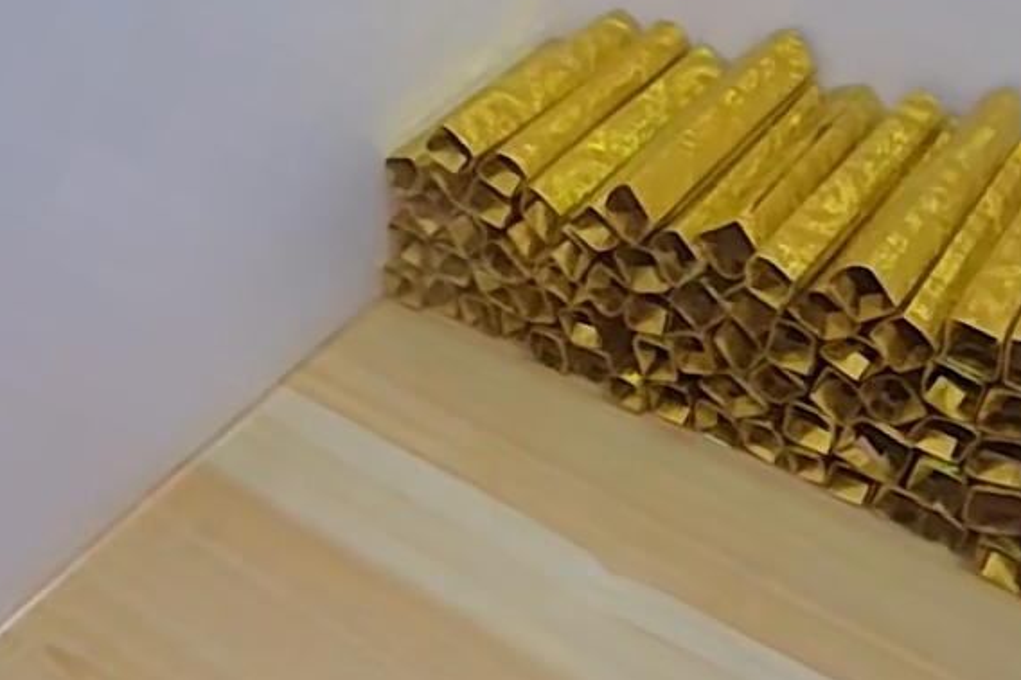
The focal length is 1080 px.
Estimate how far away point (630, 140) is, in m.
0.470
